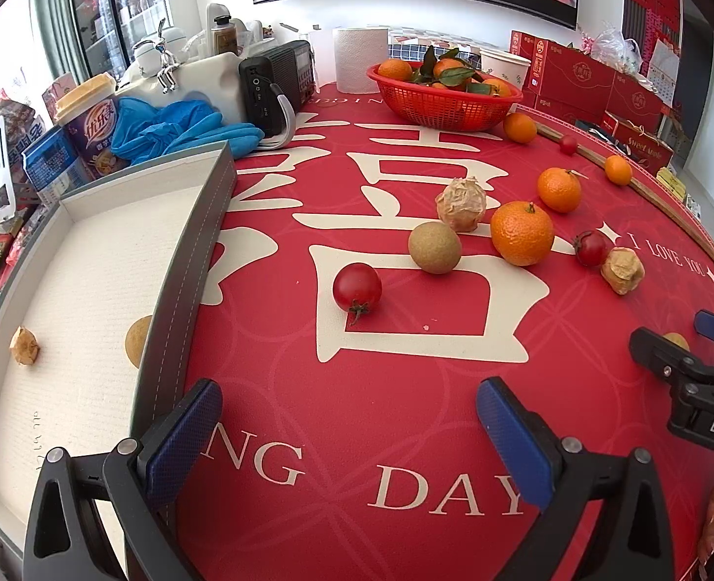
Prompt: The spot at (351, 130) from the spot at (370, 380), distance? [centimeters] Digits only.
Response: 23.9

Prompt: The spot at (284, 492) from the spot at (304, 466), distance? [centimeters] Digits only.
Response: 1.3

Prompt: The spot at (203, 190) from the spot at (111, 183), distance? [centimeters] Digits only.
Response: 14.5

